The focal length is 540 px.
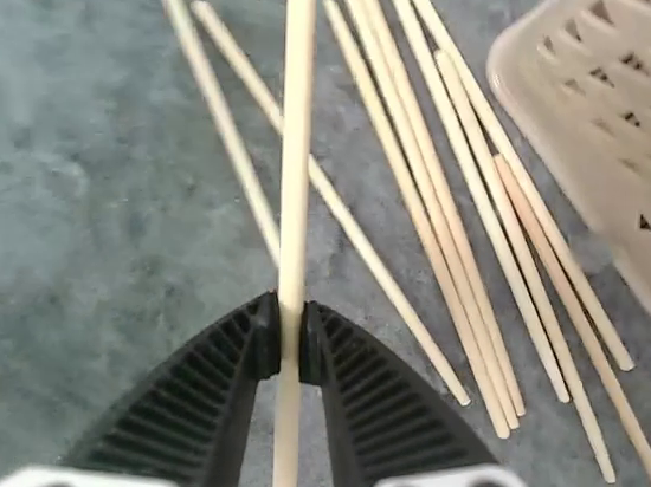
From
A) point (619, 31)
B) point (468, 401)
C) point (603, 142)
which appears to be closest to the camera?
point (619, 31)

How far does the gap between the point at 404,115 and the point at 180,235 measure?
106 mm

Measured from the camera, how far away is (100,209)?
22.4 cm

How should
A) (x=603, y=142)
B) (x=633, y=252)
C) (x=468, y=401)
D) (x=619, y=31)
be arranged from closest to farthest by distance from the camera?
(x=619, y=31) → (x=603, y=142) → (x=633, y=252) → (x=468, y=401)

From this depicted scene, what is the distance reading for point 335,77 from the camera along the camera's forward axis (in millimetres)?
223

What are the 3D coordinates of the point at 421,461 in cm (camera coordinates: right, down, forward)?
(1.5, 3.4, 8.6)

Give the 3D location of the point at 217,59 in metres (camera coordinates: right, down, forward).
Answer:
(-0.046, -0.078, 0.224)

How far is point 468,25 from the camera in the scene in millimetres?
223

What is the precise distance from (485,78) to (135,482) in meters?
0.201

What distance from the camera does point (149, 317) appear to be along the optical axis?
0.745 ft

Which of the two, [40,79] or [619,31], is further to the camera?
[40,79]

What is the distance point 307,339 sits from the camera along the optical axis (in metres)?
0.125

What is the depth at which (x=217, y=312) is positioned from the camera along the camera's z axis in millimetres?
229

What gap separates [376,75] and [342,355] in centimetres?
14.4

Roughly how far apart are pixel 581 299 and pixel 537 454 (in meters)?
0.069

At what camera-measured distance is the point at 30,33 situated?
221 mm

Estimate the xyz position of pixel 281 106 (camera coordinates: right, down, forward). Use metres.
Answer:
(-0.019, -0.058, 0.225)

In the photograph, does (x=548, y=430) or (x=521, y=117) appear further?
(x=548, y=430)

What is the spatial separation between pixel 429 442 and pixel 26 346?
0.198 metres

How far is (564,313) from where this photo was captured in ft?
0.761

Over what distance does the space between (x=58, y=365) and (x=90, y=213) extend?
0.066 m

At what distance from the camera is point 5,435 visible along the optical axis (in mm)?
228

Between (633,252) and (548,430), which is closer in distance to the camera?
(633,252)
